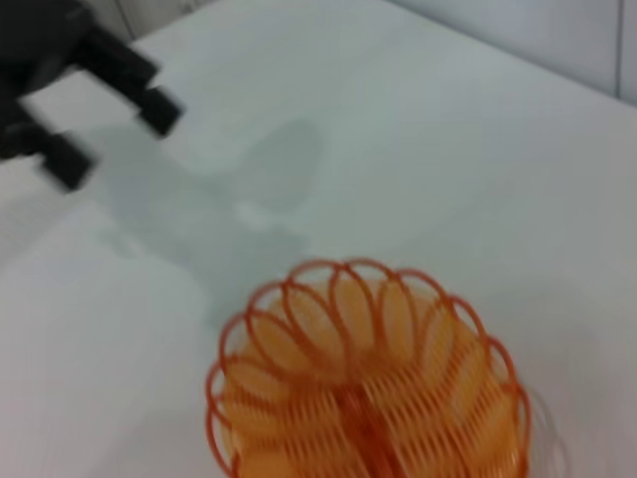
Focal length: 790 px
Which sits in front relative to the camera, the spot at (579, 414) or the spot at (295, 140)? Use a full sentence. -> The nearer to the camera, of the spot at (579, 414) and the spot at (295, 140), is the spot at (579, 414).
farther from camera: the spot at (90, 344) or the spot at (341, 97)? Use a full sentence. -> Depth comparison of the spot at (90, 344) and the spot at (341, 97): the farther is the spot at (341, 97).
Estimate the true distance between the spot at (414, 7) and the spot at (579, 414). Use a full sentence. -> The estimated distance from the spot at (579, 414) to the spot at (414, 7) is 45 cm.
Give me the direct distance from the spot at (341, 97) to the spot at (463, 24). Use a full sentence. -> The spot at (341, 97) and the spot at (463, 24) sit about 13 cm from each other.
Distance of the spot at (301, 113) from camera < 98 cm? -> yes
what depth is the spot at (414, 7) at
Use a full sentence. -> The scene depth at the spot at (414, 7) is 72 cm.
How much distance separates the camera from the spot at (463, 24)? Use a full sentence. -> Looking through the camera, the spot at (463, 24) is about 67 cm away.
